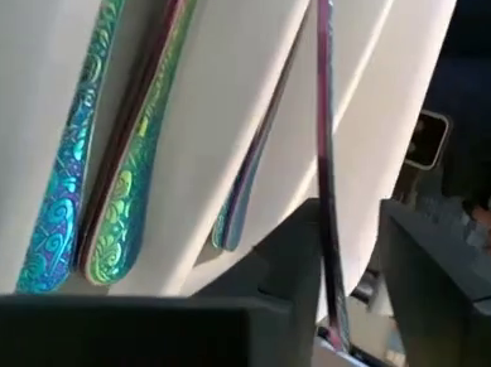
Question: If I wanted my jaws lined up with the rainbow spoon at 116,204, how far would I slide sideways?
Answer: 0.061 metres left, approximately.

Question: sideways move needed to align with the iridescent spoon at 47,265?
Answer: Estimate: 0.073 metres left.

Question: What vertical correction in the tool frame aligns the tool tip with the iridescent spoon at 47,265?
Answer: Jog 0.007 metres down.

